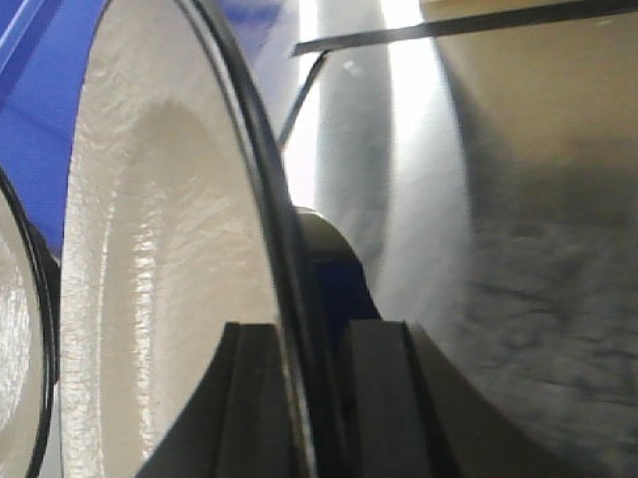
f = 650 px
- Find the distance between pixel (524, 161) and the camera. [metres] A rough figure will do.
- Depth: 0.39 metres.
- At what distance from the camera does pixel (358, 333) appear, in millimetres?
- It's about 106 millimetres away.
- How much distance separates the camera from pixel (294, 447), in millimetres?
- About 84 millimetres.
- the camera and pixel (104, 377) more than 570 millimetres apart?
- No.
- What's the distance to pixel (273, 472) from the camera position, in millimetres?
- I'd estimate 79 millimetres.
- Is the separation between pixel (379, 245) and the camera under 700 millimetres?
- Yes.
